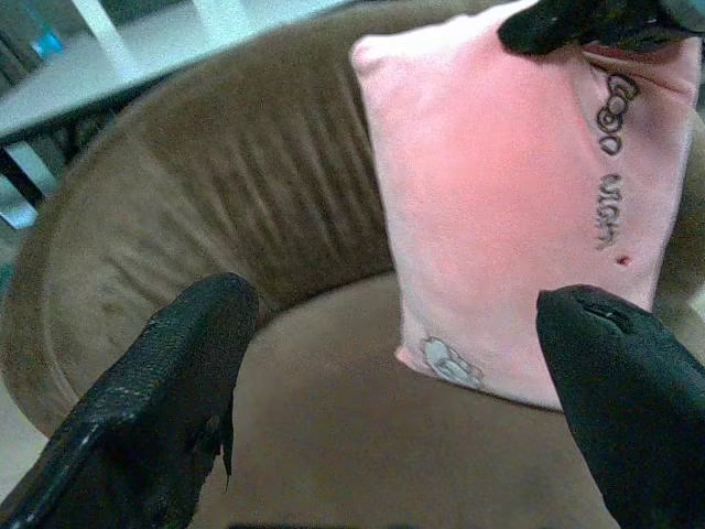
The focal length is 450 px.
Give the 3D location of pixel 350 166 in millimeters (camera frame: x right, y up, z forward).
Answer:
(-11, 141, 640)

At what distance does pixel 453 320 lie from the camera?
45.2 centimetres

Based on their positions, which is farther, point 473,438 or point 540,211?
point 473,438

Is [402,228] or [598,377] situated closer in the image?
[598,377]

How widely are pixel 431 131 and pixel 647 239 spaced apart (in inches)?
7.41

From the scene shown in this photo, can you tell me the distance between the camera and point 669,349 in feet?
0.23

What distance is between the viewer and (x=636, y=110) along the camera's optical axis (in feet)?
0.97

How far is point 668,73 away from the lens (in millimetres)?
281

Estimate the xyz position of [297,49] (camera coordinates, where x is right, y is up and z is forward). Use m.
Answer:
(-0.084, 0.301, 0.621)

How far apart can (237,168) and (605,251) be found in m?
0.48

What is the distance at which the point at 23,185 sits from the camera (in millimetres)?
857

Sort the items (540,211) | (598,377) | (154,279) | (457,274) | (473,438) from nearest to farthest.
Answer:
(598,377), (540,211), (457,274), (473,438), (154,279)

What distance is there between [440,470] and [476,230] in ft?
0.86

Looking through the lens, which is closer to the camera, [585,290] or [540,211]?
[585,290]

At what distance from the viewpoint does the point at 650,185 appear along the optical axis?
318 millimetres

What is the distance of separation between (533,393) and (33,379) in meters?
0.56

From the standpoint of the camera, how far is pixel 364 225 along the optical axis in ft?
2.23

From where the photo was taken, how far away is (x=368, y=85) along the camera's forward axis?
42.3 cm

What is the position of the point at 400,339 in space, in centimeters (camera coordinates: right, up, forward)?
(5.7, -10.2, 61.3)

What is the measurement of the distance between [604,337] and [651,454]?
0.02 metres

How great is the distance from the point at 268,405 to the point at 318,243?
0.804 ft

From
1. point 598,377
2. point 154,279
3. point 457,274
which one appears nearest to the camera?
point 598,377

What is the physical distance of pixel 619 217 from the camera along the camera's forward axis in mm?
331
